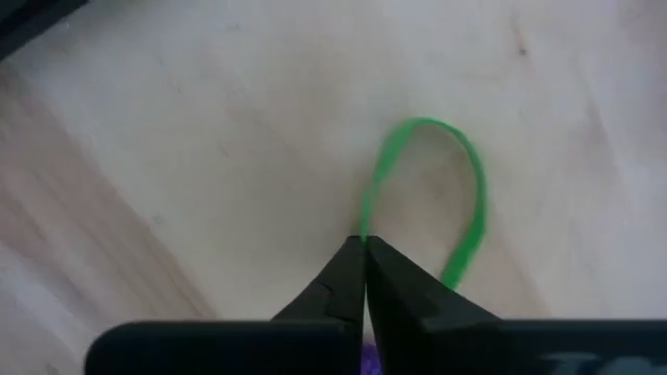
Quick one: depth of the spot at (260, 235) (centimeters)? Approximately 10.6 centimeters
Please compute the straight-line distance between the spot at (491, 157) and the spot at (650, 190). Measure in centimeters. Approximately 6.6 centimeters
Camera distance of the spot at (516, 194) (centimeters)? Approximately 11.5 centimeters
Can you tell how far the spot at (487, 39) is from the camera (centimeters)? Approximately 10.1 centimeters
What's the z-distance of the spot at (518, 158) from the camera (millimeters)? Approximately 112 millimeters
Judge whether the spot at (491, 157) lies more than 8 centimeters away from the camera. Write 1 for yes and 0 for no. 1
